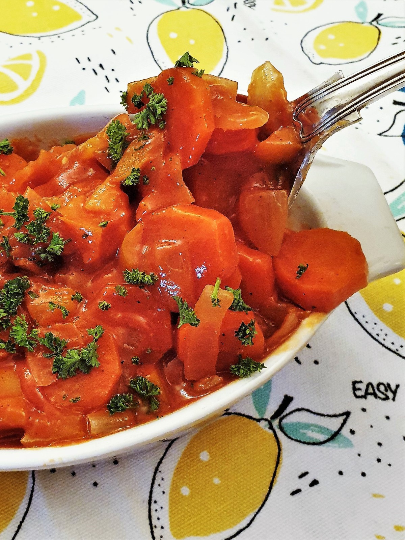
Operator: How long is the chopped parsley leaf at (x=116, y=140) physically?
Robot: 1.7 cm
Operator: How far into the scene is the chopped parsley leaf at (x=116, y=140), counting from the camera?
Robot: 26.1 cm
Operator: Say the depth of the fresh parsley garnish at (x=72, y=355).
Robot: 23.1 cm
